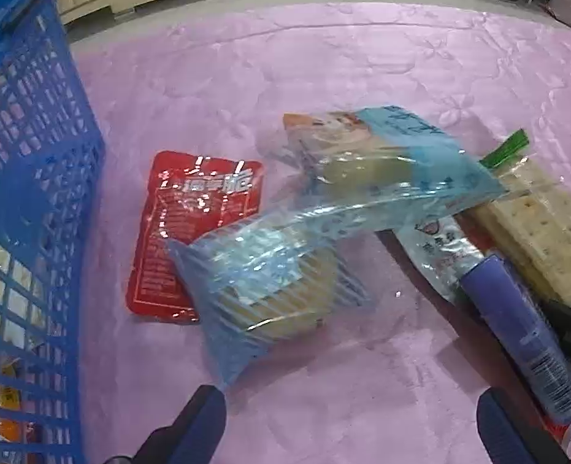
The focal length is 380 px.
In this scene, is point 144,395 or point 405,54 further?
point 405,54

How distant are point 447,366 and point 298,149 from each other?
0.369ft

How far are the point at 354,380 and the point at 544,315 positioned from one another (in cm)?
8.6

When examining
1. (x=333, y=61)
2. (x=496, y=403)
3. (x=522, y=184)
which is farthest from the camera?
(x=333, y=61)

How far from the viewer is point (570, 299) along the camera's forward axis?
0.13 metres

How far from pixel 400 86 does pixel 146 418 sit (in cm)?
24.0

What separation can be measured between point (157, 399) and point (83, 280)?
77 mm

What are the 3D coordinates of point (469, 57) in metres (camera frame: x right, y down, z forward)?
(0.136, -0.144, 0.249)

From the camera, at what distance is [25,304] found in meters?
0.12

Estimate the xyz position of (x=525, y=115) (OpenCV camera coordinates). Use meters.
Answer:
(0.161, -0.088, 0.215)

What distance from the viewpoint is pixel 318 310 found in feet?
0.47

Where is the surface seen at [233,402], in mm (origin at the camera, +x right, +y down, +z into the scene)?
(-23, 69, 142)

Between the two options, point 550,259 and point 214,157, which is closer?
point 550,259

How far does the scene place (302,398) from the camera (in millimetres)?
141

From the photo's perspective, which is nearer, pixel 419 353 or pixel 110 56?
pixel 419 353

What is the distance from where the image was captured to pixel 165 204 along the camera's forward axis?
0.18 meters

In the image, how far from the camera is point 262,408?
0.14m

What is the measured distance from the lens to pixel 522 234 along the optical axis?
0.14m

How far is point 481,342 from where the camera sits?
0.472ft

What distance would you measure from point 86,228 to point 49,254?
46 millimetres

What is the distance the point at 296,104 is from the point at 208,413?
18.5 cm

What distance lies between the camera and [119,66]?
0.28 metres

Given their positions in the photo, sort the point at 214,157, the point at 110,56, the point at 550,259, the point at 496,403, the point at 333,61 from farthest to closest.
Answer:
the point at 110,56
the point at 333,61
the point at 214,157
the point at 550,259
the point at 496,403
